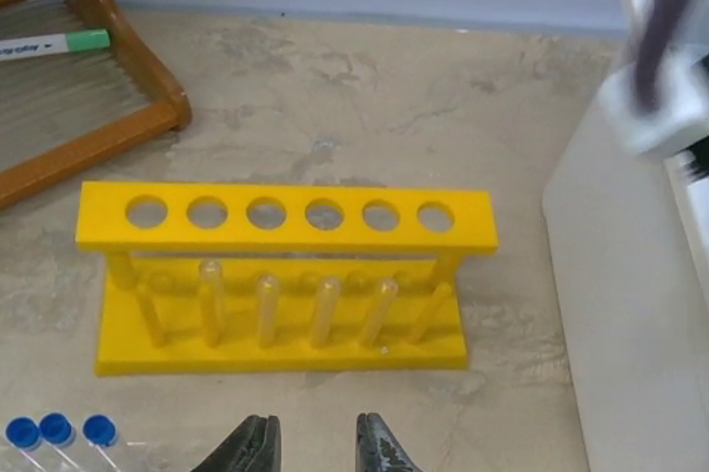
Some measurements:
the blue lid at (98, 426) sideways distance from gripper:
0.108 meters to the left
gripper advance to level with the blue lid at (98, 426):
0.078 meters
